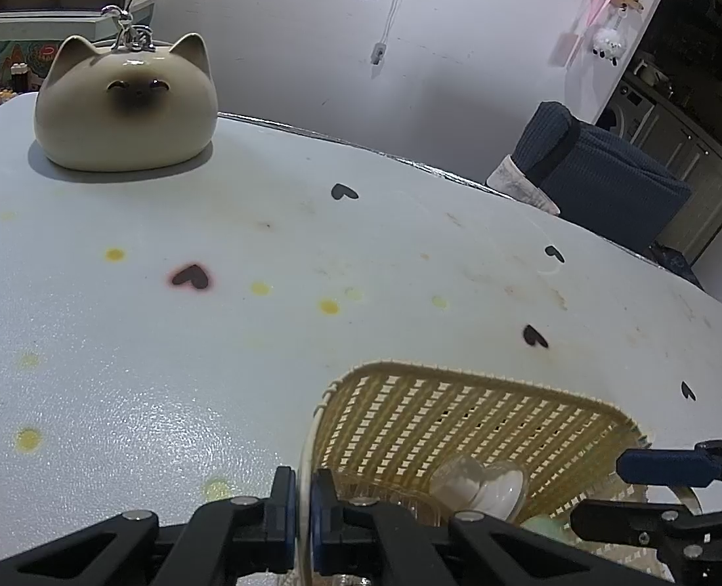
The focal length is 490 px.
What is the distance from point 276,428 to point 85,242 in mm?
204

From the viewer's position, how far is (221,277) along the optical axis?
34.2cm

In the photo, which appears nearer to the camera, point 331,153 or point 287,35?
point 331,153

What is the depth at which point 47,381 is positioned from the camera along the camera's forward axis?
23.6cm

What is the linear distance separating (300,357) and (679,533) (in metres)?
0.242

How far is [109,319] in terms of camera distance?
28.2 cm

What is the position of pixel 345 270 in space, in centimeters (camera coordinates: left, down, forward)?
(1.2, -1.8, 39.2)

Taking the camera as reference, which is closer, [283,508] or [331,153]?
[283,508]

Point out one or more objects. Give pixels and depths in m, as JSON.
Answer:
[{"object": "white heart-print table", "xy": [108, 313], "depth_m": 0.285}, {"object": "cream ceramic cat", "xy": [126, 105], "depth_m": 0.355}, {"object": "dark chair", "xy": [600, 175], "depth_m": 0.786}, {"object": "beige woven plastic basket", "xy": [470, 411], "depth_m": 0.214}, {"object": "wide stopper", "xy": [483, 484], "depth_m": 0.224}]

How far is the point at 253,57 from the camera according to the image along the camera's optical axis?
107.5 cm

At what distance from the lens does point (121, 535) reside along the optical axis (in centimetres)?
7.2

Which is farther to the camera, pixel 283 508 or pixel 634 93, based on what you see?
pixel 634 93

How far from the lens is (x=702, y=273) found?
5.945 feet

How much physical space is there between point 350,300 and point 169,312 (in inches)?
5.24

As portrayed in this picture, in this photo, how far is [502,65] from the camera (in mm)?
1085

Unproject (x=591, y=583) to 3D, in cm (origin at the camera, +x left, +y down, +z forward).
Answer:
(-3.8, 4.3, 6.1)

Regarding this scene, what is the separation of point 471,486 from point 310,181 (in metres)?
0.339

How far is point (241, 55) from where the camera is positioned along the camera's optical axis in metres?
1.070
